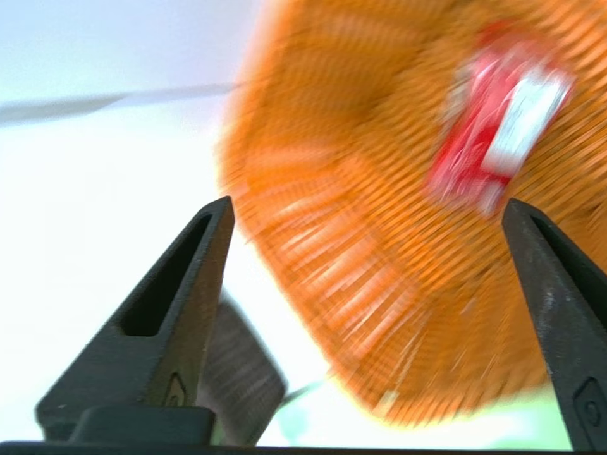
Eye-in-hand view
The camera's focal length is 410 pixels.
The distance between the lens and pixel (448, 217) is 10.0 in.
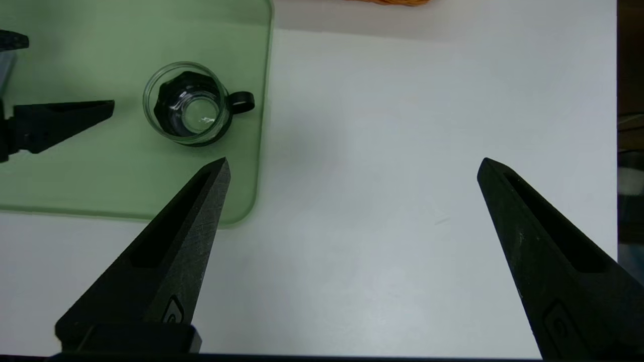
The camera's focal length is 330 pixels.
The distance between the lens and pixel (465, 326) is 13.5 in.
